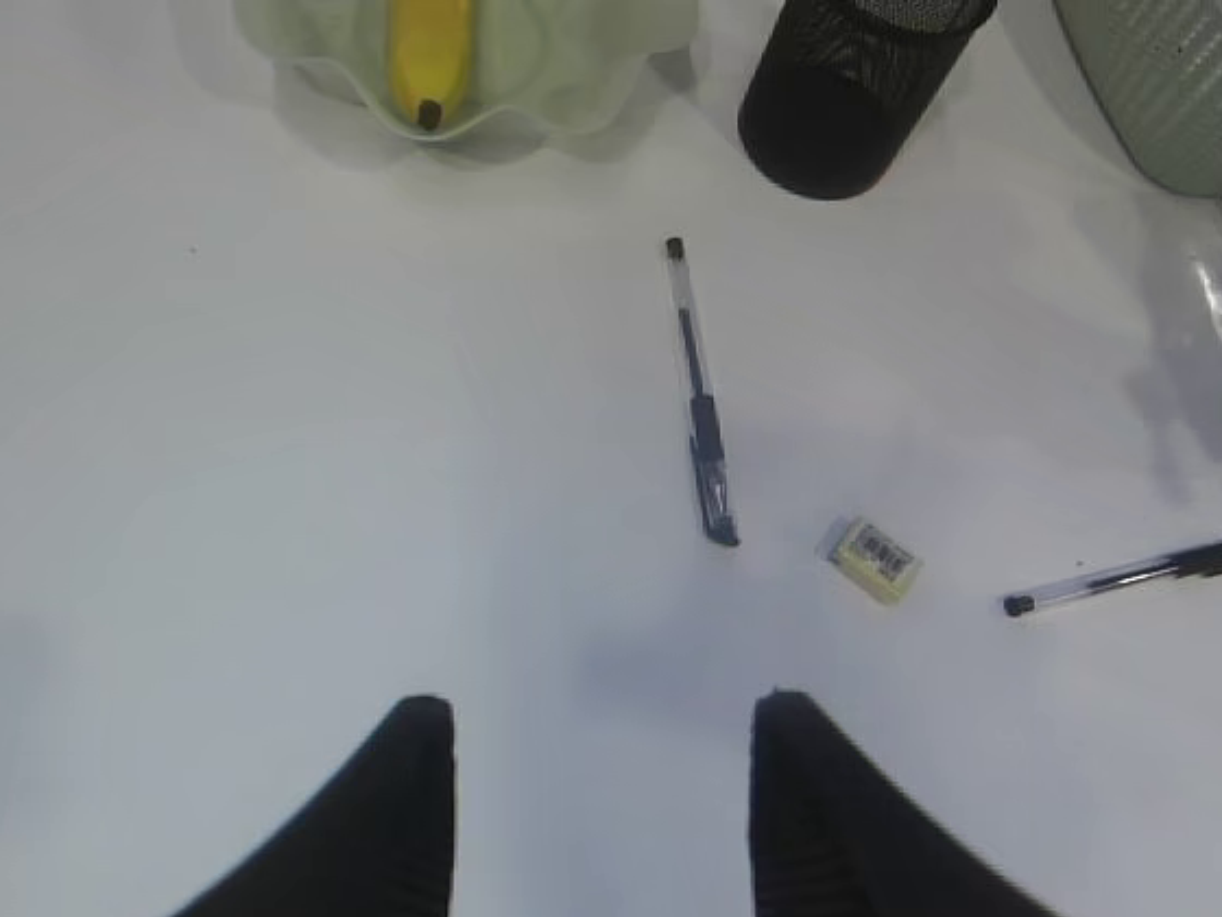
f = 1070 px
**Question:** What's the distance between the green basket @ [1188, 97] and the yellow eraser @ [869, 555]?
**Answer:** Close to 29.0 cm.

**Question:** Not the length, the width: how wide is the yellow eraser?
**Answer:** My estimate is 3.2 cm.

**Question:** Of the yellow eraser and the green basket, which lies nearer to the camera?
**Answer:** The yellow eraser is closest.

**Question:** Work out how far the yellow banana is from the camera's viewpoint.
**Answer:** Roughly 44.6 cm.

